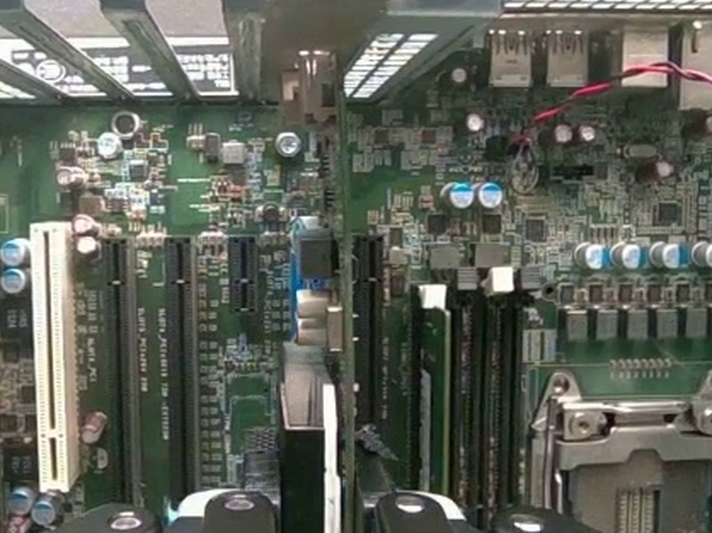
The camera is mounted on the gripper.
Prompt: How far back from the lens is the CPU socket at (631, 465)? In millimeters, please. Tell me briefly.
Response: It's about 243 millimetres away.

Prompt: Answer this for the image: the spot at pixel (426, 22) closer to the camera than the spot at pixel (634, 302)? Return a boolean.
Response: true

Prompt: Say the depth of the spot at pixel (118, 29). In millimeters, please. Tell me briefly.
Response: Approximately 119 millimetres.

Prompt: What is the Euclidean distance between the spot at pixel (414, 402) and the CPU socket at (631, 465)? In millimeters, please. Tell me briefly.
Response: Just about 79 millimetres.

